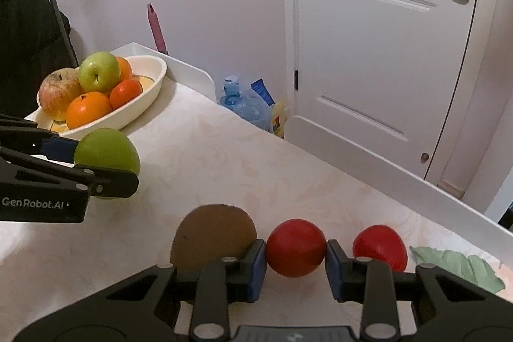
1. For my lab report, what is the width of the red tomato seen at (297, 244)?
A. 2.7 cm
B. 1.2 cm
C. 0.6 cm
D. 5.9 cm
A. 2.7 cm
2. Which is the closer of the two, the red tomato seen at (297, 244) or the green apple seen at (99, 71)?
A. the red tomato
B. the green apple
A. the red tomato
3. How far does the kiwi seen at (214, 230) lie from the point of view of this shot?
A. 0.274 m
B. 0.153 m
B. 0.153 m
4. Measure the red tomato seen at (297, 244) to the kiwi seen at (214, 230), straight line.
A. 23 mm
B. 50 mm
B. 50 mm
